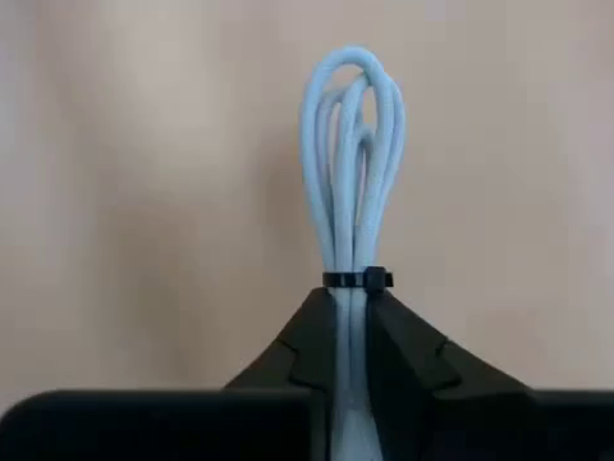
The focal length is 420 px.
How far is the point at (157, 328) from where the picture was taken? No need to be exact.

13cm.

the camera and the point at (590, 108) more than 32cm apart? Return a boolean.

false

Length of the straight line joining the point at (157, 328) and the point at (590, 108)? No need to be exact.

I get 19cm.

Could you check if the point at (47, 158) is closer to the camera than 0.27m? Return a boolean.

true

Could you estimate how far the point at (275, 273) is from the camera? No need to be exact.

That's 14cm.

